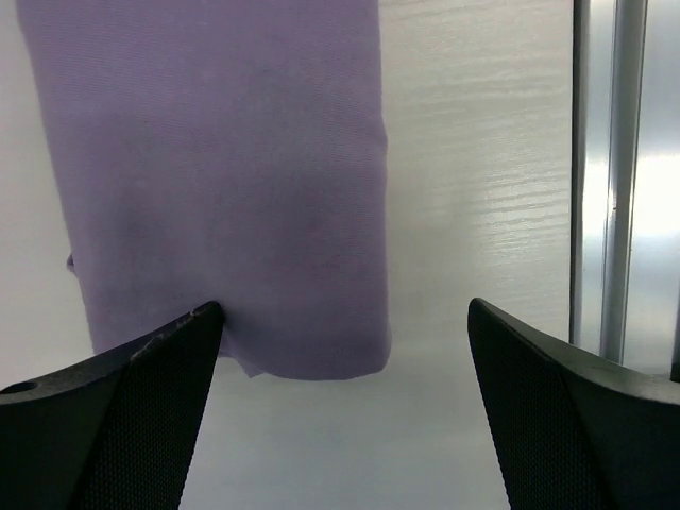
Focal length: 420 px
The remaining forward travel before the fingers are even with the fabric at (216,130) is 5.4 cm.
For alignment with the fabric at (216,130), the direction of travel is left.
